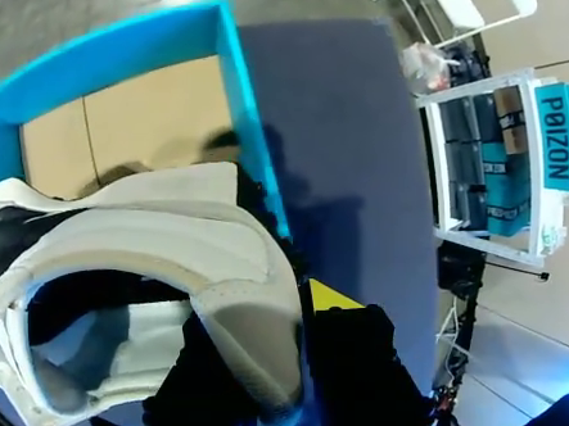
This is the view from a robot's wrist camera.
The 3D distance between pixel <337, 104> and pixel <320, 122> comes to 1.7 inches.
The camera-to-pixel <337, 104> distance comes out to 15.2 inches.
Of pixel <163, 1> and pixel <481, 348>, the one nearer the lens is pixel <163, 1>.
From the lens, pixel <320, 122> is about 15.1 inches away.
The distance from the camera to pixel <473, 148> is 40.9 inches.
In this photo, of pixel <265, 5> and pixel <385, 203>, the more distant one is pixel <265, 5>.
